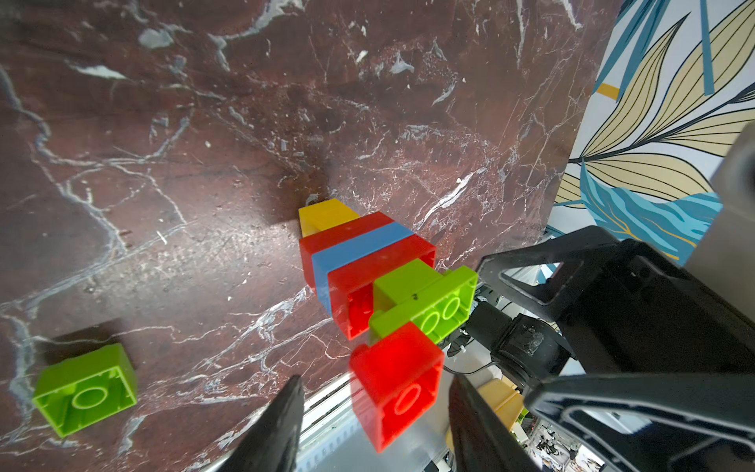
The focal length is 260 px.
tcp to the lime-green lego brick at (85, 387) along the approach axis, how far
Roughly 1.2 in.
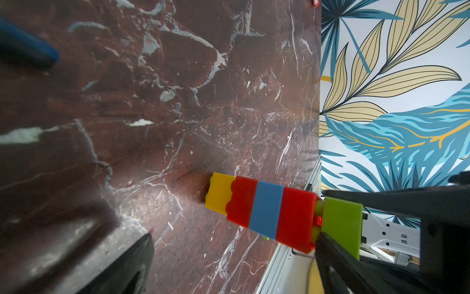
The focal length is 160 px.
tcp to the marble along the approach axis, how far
Roughly 2.9 in.
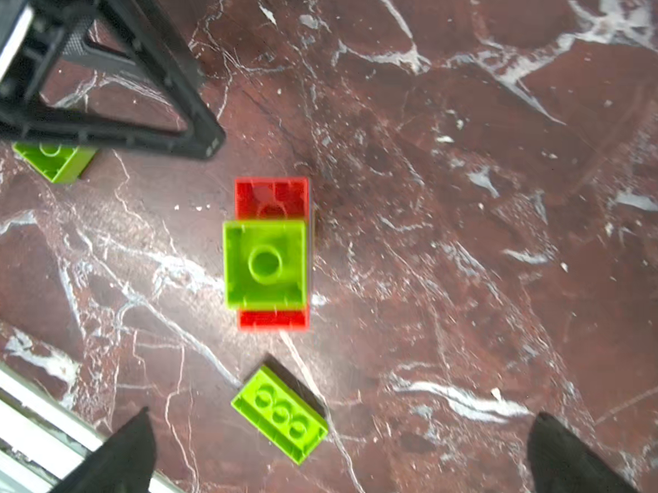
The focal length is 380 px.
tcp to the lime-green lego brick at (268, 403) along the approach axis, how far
Roughly 4.8 in.
